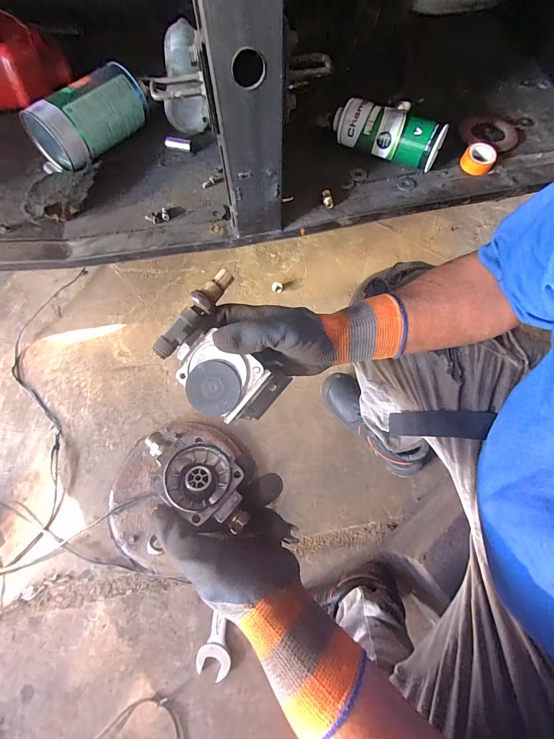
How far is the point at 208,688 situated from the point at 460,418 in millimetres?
653

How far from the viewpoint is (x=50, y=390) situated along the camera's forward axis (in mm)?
799

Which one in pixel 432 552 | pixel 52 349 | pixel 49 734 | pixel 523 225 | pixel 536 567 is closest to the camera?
pixel 536 567

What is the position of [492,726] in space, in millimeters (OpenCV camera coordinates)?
(172, 285, 256)

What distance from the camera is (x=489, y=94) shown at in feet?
2.085

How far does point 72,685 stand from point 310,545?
1.635 ft

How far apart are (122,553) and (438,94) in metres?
1.121

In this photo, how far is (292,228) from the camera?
503mm

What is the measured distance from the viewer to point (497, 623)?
12.48 inches

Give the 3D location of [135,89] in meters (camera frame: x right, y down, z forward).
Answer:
(-0.239, -0.473, 0.542)

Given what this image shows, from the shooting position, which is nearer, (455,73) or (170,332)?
(170,332)

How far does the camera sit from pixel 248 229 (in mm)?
486

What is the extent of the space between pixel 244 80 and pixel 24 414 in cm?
84.1

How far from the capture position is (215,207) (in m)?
0.513

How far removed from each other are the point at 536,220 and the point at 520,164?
403 millimetres

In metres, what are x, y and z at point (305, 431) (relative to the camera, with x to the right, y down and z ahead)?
(0.067, 0.146, 0.753)

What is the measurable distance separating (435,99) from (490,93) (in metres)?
0.100

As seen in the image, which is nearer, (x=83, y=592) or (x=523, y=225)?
(x=523, y=225)

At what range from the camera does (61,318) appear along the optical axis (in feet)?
2.881

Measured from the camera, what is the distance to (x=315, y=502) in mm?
703

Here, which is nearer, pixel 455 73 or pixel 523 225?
pixel 523 225

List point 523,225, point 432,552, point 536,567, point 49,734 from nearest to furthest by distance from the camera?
1. point 536,567
2. point 523,225
3. point 432,552
4. point 49,734

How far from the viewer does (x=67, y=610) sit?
2.055 ft
